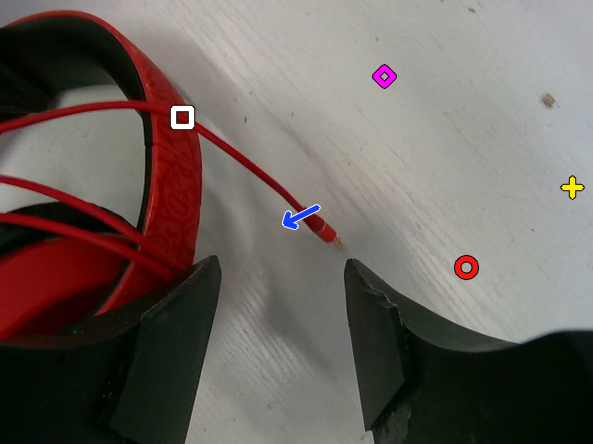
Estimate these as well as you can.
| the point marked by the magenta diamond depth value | 18 cm |
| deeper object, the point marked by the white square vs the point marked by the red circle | the point marked by the red circle |
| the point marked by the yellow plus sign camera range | 16 cm |
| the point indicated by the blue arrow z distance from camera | 18 cm |
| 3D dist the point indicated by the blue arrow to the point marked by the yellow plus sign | 13 cm |
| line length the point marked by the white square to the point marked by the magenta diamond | 10 cm |
